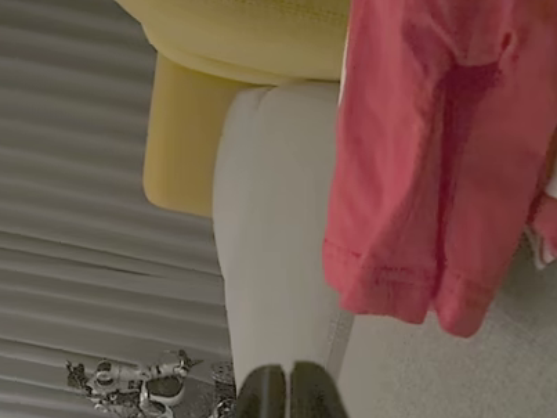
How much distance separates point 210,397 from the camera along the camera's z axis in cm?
346.2

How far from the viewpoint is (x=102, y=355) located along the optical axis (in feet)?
13.106

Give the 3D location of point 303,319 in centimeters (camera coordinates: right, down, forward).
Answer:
(2.7, 11.7, 72.1)

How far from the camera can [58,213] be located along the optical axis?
3.868 metres

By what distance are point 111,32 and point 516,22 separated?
12.457 ft

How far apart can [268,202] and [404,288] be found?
0.867 m

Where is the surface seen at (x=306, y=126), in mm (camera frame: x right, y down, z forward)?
(38, -109, 964)

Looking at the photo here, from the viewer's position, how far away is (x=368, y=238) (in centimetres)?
25.7

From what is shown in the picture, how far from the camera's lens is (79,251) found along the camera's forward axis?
3.909 meters

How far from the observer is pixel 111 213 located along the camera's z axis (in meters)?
3.901

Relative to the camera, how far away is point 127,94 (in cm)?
382.2

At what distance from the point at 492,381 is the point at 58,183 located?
383.3 cm

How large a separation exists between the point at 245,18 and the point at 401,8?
408 millimetres

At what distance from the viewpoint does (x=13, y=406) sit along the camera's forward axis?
398.1cm

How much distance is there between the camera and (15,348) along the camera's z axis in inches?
155.05

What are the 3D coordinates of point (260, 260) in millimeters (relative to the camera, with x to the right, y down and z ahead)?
(-27, 79, 1026)

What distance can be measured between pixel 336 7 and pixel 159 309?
3587 millimetres

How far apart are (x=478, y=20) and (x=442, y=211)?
5.8cm
